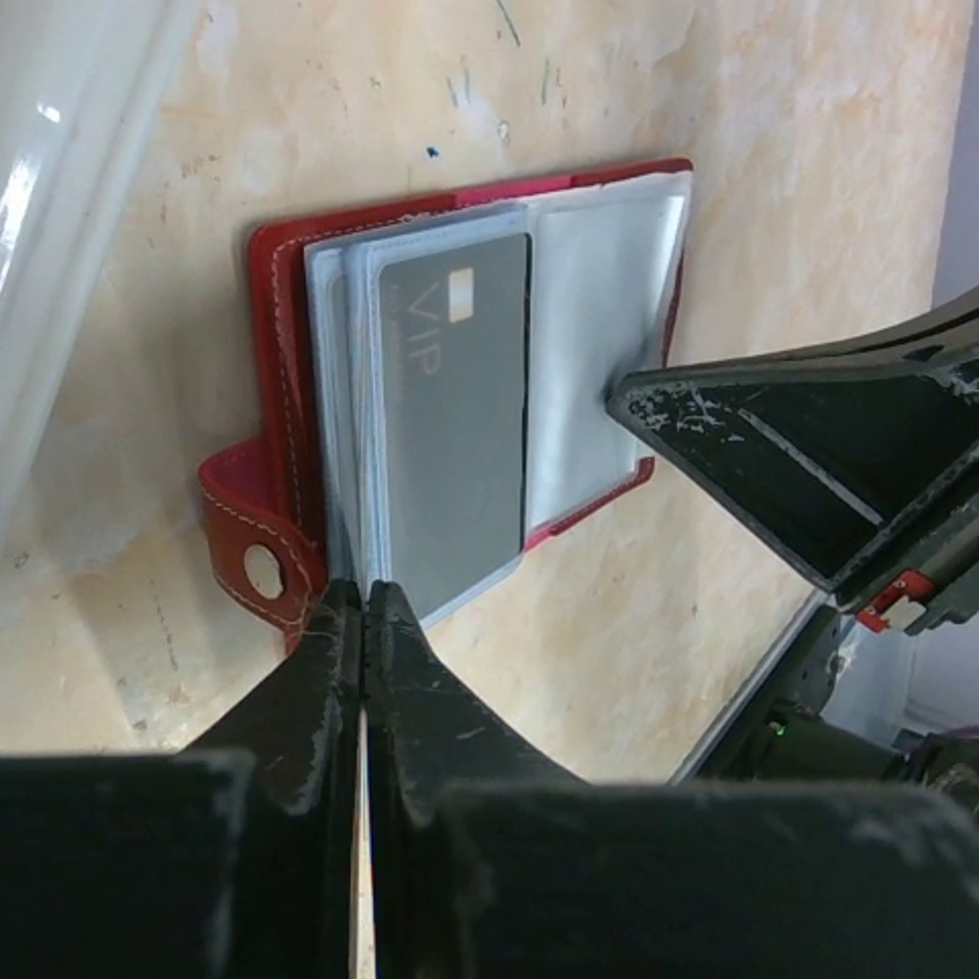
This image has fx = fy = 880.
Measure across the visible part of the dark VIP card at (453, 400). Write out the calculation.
True size ≈ 8.5 cm
Endpoints: (453, 249), (453, 600)
Size in the image = 600 - 249 = 351 px
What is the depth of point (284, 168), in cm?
16.9
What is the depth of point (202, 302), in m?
0.164
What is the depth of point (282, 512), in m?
0.183
